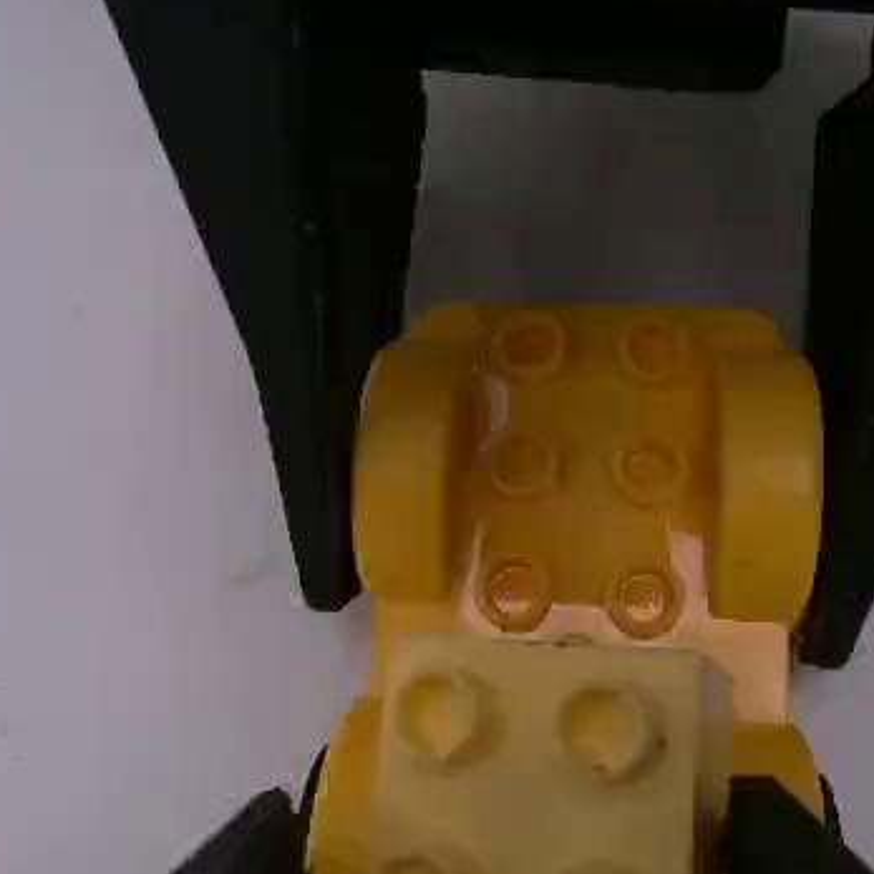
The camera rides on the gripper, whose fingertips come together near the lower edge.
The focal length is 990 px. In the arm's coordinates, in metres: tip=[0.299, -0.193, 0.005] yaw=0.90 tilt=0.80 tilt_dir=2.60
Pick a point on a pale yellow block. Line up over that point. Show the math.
Pale yellow block: at (527, 862)
Spot straight below the gripper: (517, 837)
Error right in the picture ≈ 0.003 m
Error up in the picture ≈ -0.002 m
Picture right, in the arm's axes = (cos(yaw), sin(yaw)) = (cos(0.90), sin(0.90)) = (0.622, 0.783)
Picture up, in the arm's axes = (-sin(yaw), cos(yaw)) = (-0.783, 0.622)
Move = error right × picture right + error up × picture up = 0.003 × (0.622, 0.783) + (-0.002) × (-0.783, 0.622) = (0.003, 0.001) m
Goal = tip + move = (0.299, -0.193) + (0.003, 0.001) = (0.302, -0.192) m
Distance to move = √(0.003² + 0.001²) = 0.003 m
Lined up already (within 0.02 m)? 0.003 < 0.02, so yes
